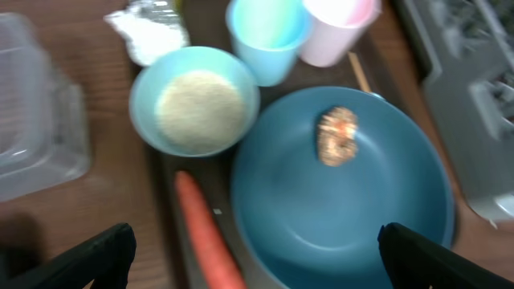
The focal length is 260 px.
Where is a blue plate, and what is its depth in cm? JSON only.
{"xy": [315, 208], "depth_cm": 27.2}
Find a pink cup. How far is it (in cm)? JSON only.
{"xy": [343, 17], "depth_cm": 29.7}
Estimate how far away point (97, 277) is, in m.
0.075
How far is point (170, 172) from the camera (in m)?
0.276
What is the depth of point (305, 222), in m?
0.267
